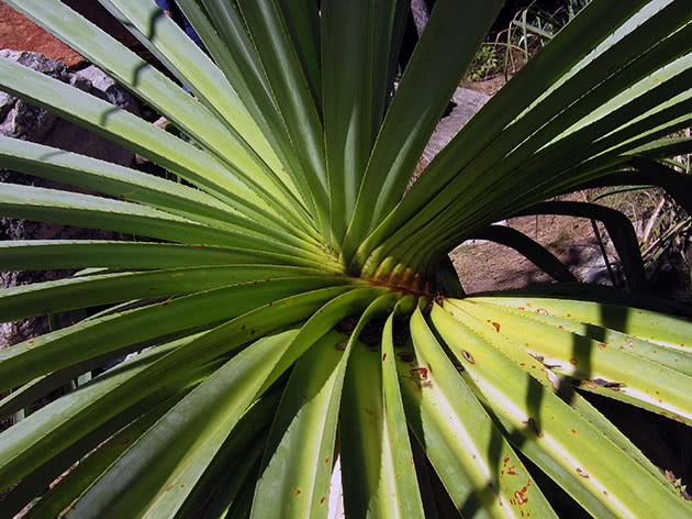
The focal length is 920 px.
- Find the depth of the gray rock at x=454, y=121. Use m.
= 3.51
